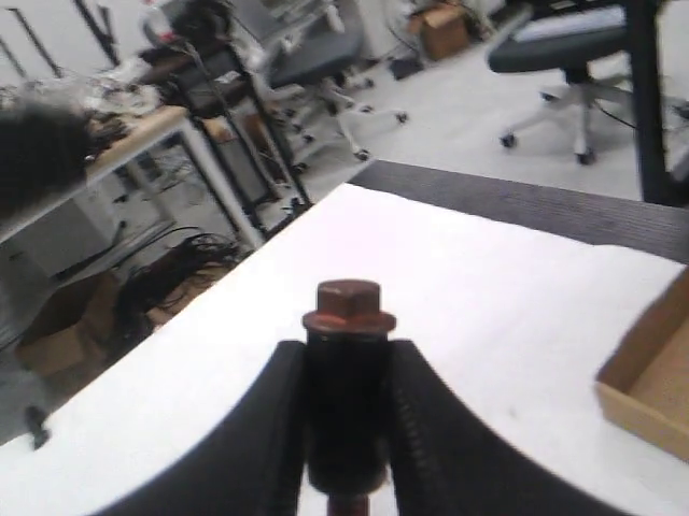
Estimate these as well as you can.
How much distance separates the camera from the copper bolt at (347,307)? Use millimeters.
108
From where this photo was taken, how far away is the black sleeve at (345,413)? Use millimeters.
105
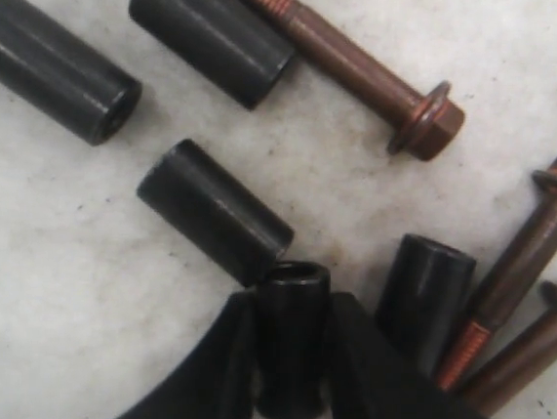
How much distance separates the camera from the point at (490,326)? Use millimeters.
115
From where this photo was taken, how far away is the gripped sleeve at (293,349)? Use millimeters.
107
